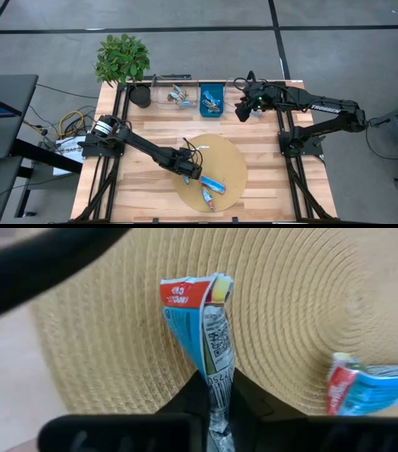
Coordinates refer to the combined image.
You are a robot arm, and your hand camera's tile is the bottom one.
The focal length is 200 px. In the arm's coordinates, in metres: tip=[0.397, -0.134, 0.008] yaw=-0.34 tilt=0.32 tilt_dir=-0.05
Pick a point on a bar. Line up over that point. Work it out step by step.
Bar: pixel (202, 328)
Going straight down, the gripper lands at: (212, 370)
Gap right in the picture ≈ -0.015 m
Gap up in the picture ≈ 0.032 m
Picture right, in the arm's axes = (cos(yaw), sin(yaw)) = (cos(-0.34), sin(-0.34)) = (0.943, -0.333)
Picture up, in the arm's axes = (-sin(yaw), cos(yaw)) = (0.333, 0.943)
Move = gap right × picture right + gap up × picture up = -0.015 × (0.943, -0.333) + 0.032 × (0.333, 0.943) = (-0.003, 0.035) m
New position = tip + move = (0.397, -0.134) + (-0.003, 0.035) = (0.394, -0.099) m
Length of the move = √((-0.003)² + 0.035²) = 0.035 m
Lined up to begin with (within 0.02 m)? 0.035 ≥ 0.02, so no
